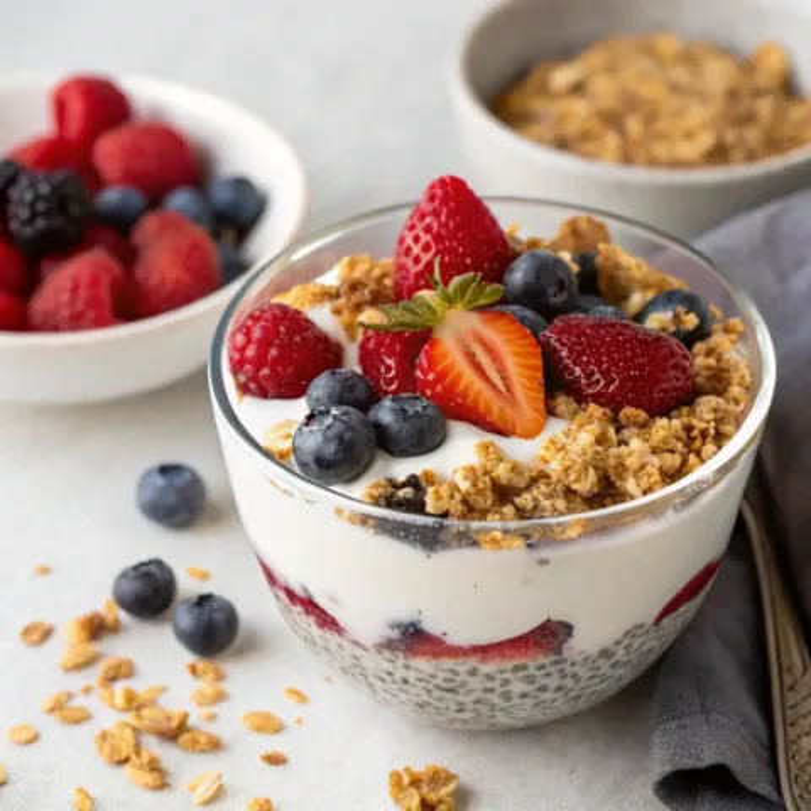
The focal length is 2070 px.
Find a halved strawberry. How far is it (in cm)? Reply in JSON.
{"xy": [473, 357], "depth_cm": 44.4}
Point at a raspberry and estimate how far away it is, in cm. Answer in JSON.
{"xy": [279, 352], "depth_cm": 45.4}
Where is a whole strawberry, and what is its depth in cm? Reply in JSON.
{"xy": [617, 364], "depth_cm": 44.6}
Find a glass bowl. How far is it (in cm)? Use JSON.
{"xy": [463, 588], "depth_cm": 42.7}
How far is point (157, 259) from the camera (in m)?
0.60
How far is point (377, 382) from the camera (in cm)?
45.7
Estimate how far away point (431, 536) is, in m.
0.42
